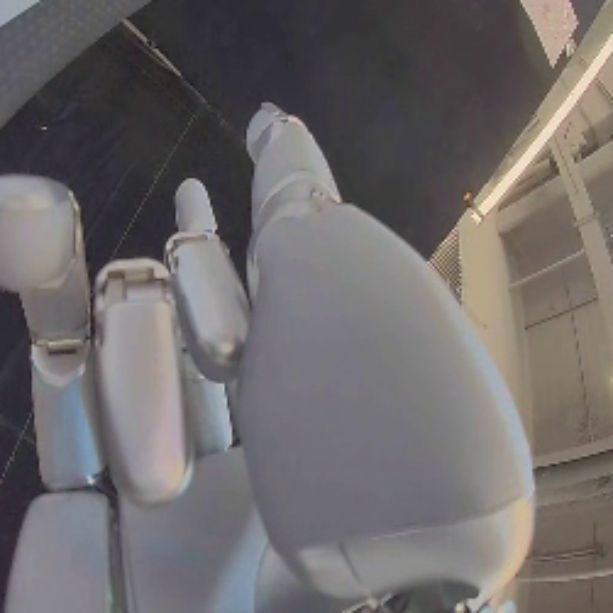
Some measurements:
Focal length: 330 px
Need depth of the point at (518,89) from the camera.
0.903 m
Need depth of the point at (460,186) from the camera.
1.060 m
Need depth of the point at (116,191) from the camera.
0.706 m
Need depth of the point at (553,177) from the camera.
2.544 m
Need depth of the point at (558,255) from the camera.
2.394 m
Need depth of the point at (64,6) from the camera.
0.187 m
